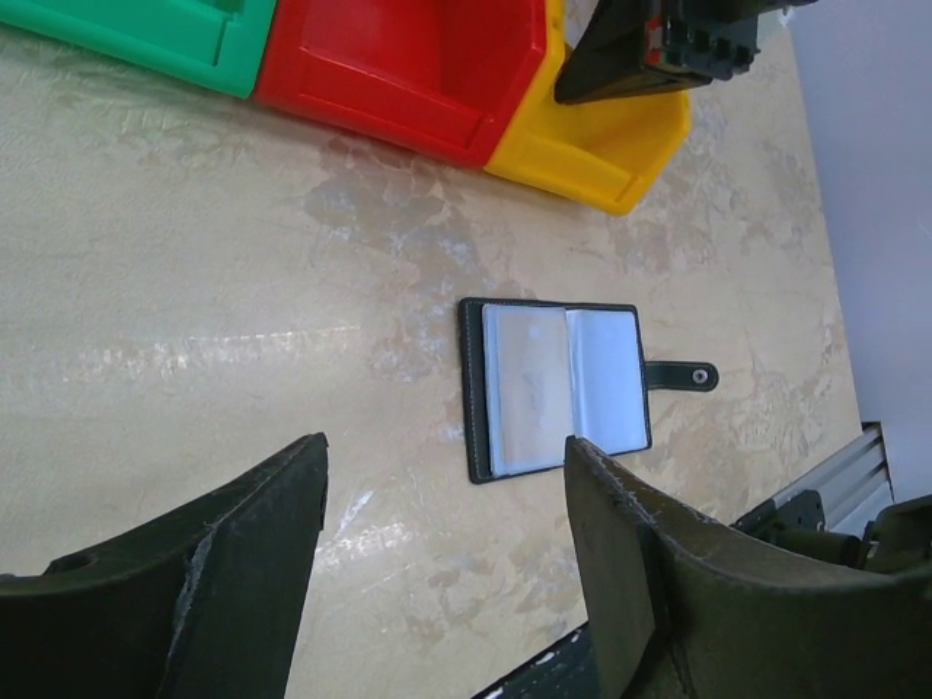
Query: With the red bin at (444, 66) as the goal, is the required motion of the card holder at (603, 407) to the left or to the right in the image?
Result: Left.
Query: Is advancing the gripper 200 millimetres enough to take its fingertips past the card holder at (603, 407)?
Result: Yes.
